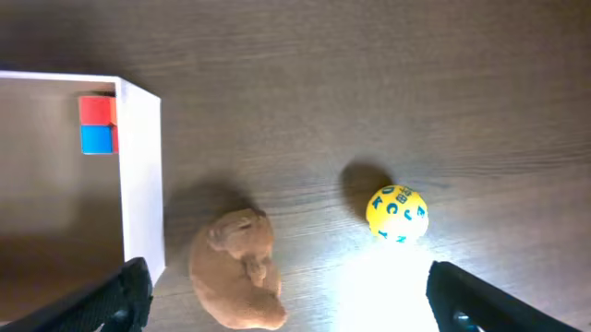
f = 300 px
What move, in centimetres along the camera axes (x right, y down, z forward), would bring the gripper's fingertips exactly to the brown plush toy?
(-5.2, 6.3, 17.4)
